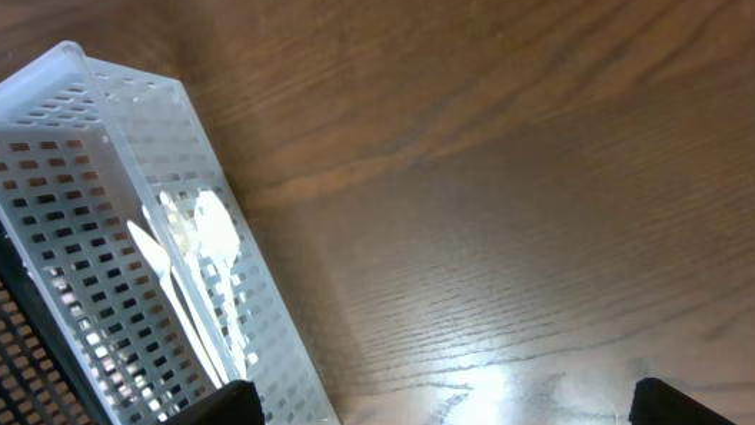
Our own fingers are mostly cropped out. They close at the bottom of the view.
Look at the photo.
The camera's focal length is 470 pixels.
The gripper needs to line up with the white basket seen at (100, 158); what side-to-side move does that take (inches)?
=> Roughly 11.0 inches left for the white basket seen at (100, 158).
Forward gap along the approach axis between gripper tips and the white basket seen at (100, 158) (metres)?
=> Approx. 0.302 metres.
